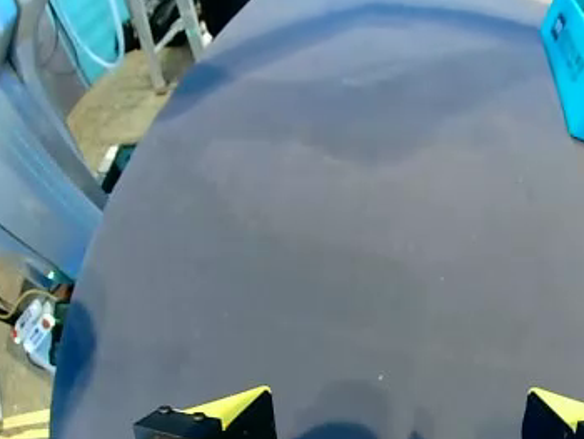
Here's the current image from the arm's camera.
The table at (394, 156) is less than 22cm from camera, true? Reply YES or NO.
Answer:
NO.
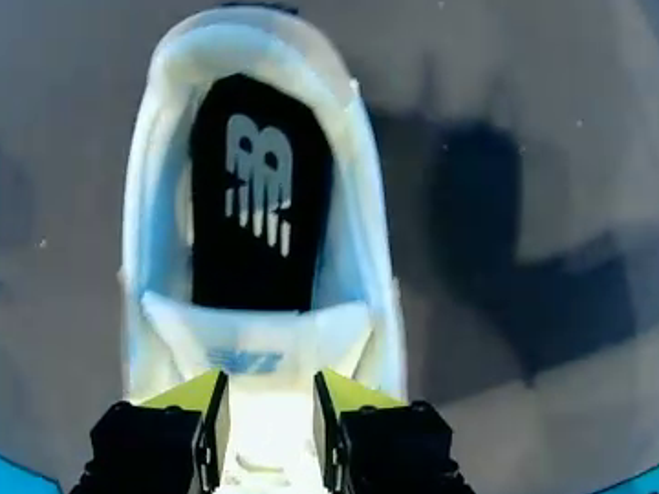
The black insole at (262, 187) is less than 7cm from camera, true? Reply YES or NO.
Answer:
NO.
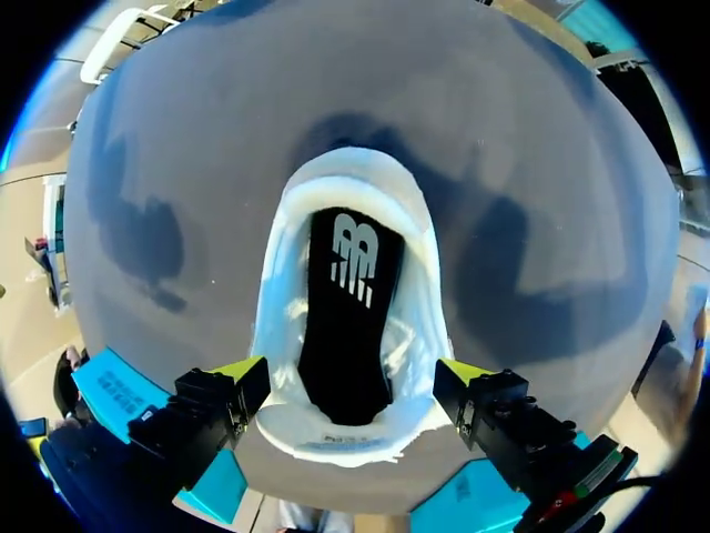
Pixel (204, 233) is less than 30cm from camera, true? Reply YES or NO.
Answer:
YES.
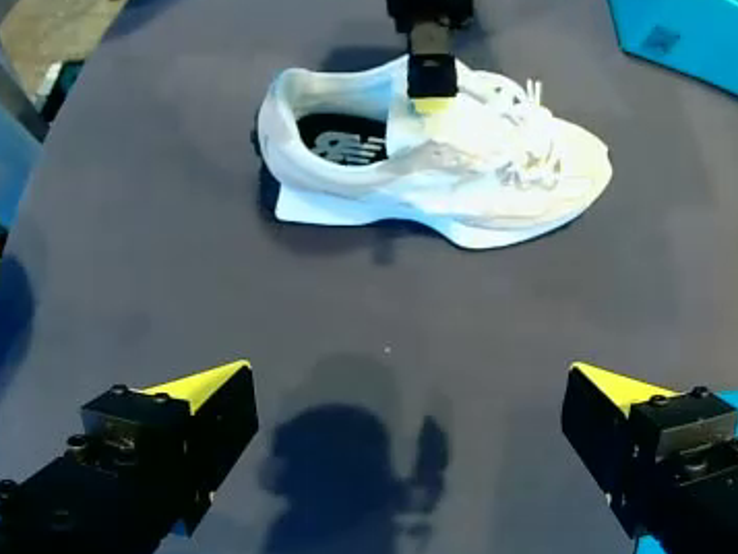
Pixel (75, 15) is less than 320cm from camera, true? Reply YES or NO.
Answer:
YES.
